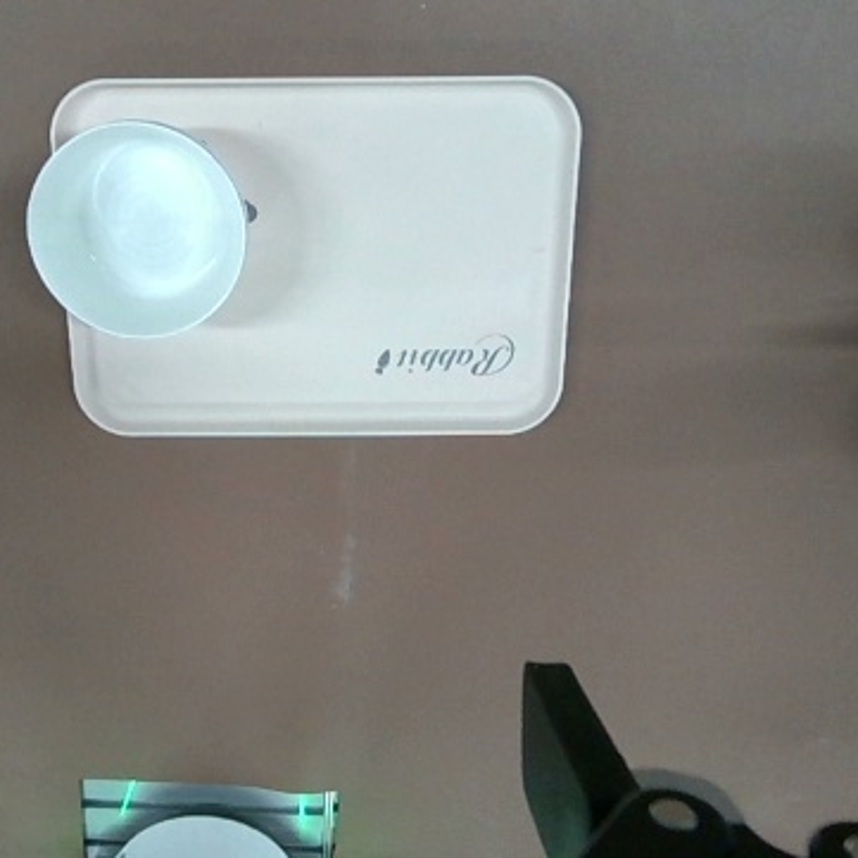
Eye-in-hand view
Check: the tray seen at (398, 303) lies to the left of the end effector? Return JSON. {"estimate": false}
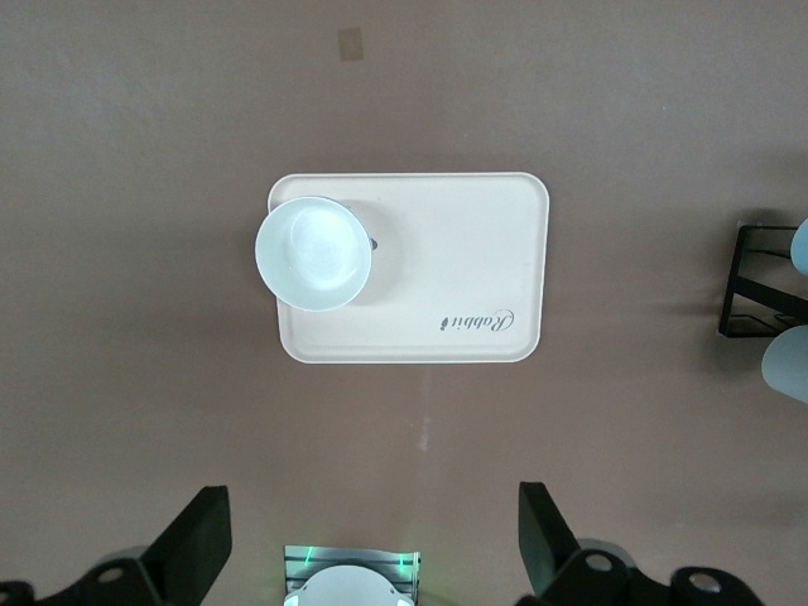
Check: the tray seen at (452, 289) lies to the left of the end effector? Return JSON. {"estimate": false}
